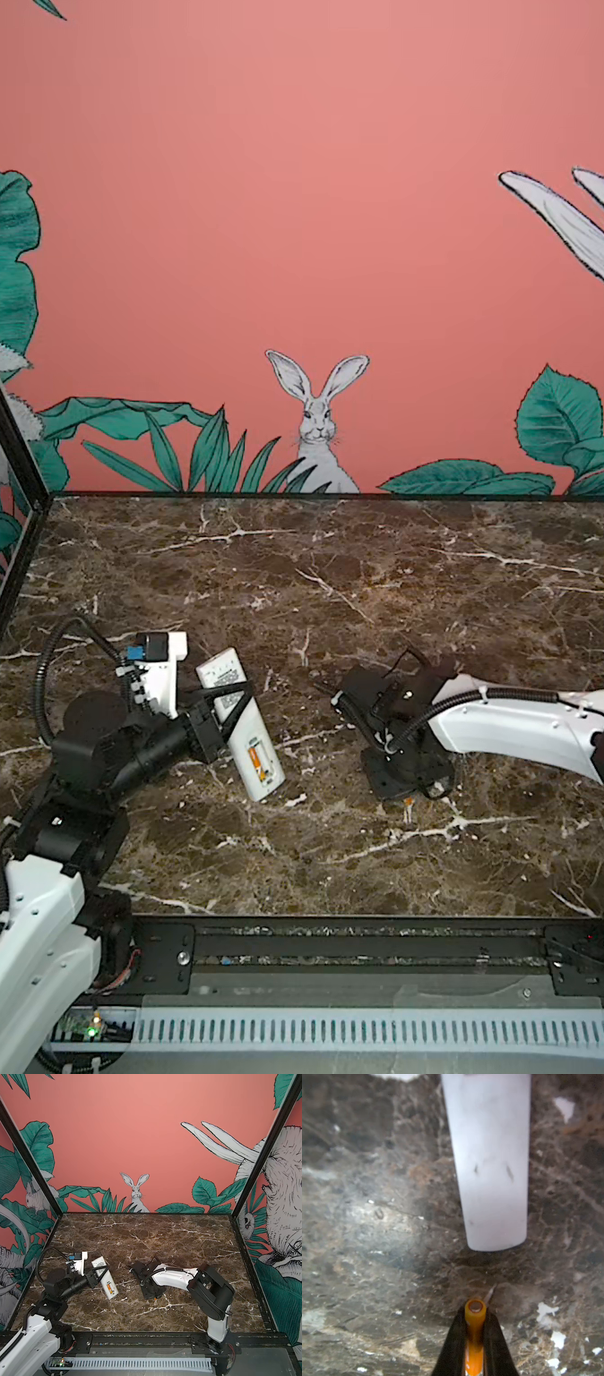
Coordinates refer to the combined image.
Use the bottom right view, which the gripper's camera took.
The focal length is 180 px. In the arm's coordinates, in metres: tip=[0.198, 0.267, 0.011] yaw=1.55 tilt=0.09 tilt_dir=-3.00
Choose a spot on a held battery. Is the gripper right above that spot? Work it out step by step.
Held battery: at (475, 1307)
Where the gripper would land: (470, 1324)
Gap right in the picture ≈ 0.003 m
Gap up in the picture ≈ 0.013 m
Picture right, in the arm's axes = (cos(yaw), sin(yaw)) = (cos(1.55), sin(1.55)) = (0.021, 1.000)
Picture up, in the arm's axes = (-sin(yaw), cos(yaw)) = (-1.000, 0.021)
Move = gap right · picture right + gap up · picture up = 0.003 · (0.021, 1.000) + 0.013 · (-1.000, 0.021) = (-0.013, 0.003) m
Goal = tip + move = (0.198, 0.267) + (-0.013, 0.003) = (0.185, 0.270) m
Length of the move = √((-0.013)² + 0.003²) = 0.013 m
Lined up (within 0.02 m)? 0.013 < 0.02, so yes
